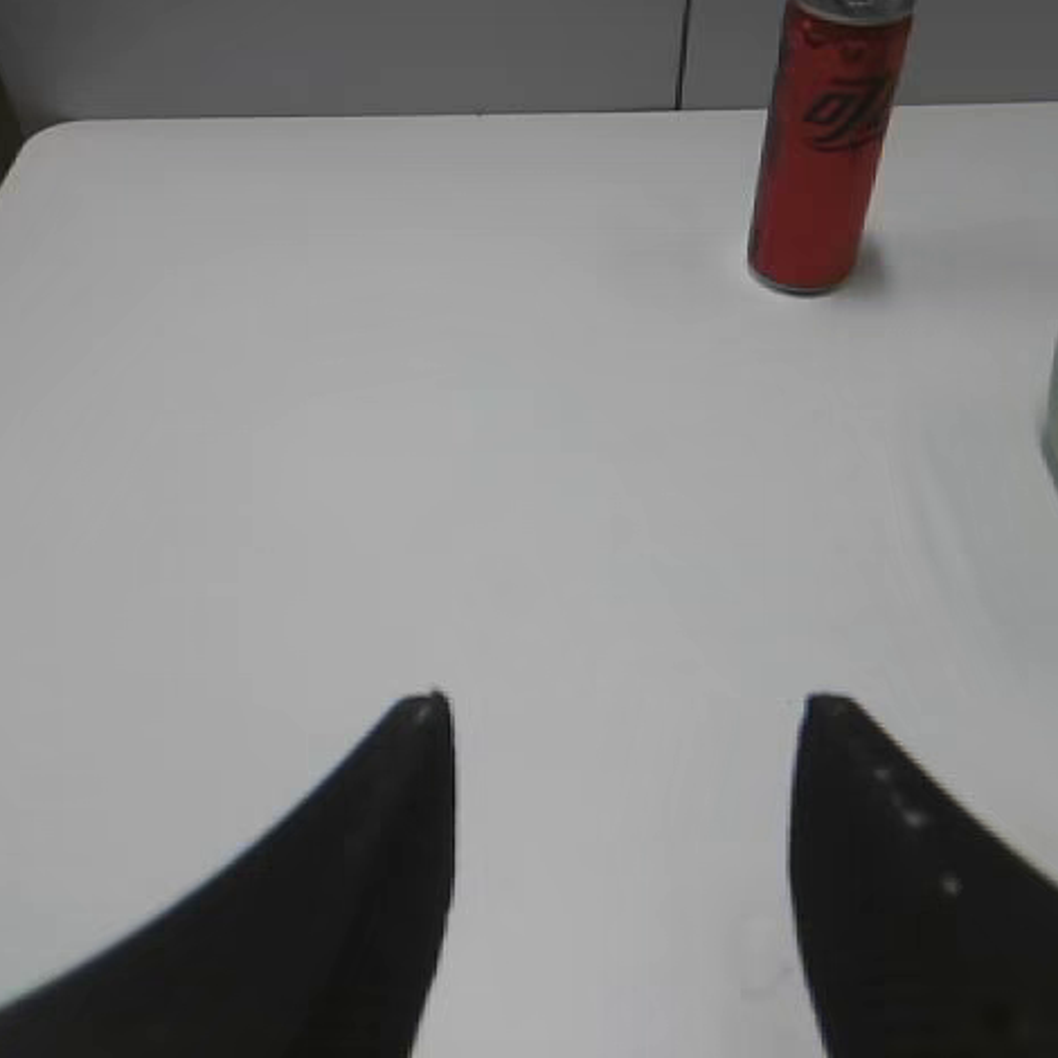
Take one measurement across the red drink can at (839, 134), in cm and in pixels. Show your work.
True size ≈ 5.1 cm
Edge pixels: (768, 122), (881, 141)
Apparent size = √((881 - 768)² + (141 - 122)²) = 115 px
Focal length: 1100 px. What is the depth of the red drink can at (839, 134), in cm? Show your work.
Distance = focal length × true size / apparent size = 1100 × 5.1 / 115 = 48.8 cm
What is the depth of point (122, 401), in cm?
48.7
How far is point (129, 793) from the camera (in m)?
0.36
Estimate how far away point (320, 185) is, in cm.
60.4
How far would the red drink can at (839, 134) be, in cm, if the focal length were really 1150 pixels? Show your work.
Distance = focal length × true size / apparent size = 1150 × 5.1 / 115 = 51.0 cm
